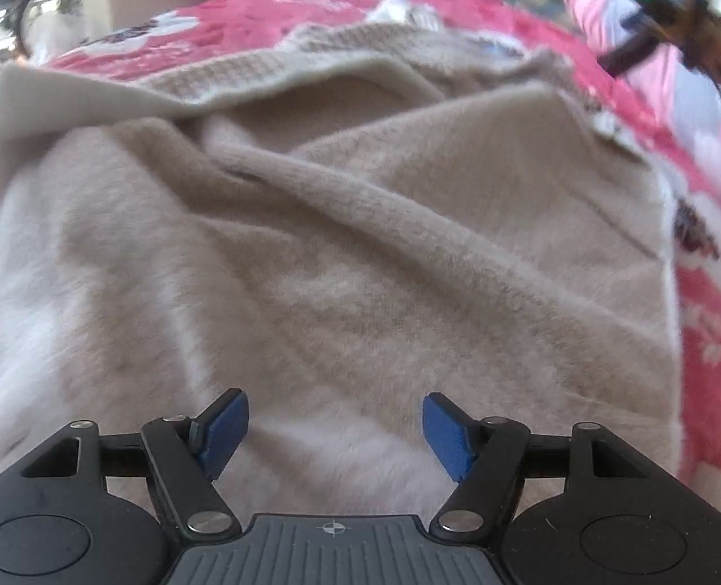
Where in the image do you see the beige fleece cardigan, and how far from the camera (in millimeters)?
[334,244], 241 millimeters

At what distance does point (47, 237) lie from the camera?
0.201 metres

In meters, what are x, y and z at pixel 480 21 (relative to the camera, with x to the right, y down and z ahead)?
(0.238, -0.519, 0.668)

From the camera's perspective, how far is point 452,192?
28.0 cm

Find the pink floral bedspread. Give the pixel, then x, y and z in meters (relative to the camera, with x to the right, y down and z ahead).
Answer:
[232,12], at (-0.191, -0.438, 0.533)

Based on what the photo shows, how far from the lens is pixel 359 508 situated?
151 millimetres

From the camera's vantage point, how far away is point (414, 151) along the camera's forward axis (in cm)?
28.6

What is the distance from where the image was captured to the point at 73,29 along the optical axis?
1.119 m

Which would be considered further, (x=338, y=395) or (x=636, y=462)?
(x=338, y=395)

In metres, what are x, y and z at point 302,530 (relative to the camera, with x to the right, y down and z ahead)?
(-0.009, 0.038, 0.059)

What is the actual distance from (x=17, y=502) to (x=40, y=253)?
0.666 ft

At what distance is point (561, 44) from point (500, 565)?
0.894m

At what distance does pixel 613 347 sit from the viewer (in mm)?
211

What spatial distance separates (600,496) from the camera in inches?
2.46

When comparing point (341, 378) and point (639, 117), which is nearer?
point (341, 378)

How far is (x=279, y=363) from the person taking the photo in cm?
19.0

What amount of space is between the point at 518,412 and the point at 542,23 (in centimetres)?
91.7

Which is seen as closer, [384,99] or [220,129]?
[220,129]

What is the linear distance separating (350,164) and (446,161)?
70 mm
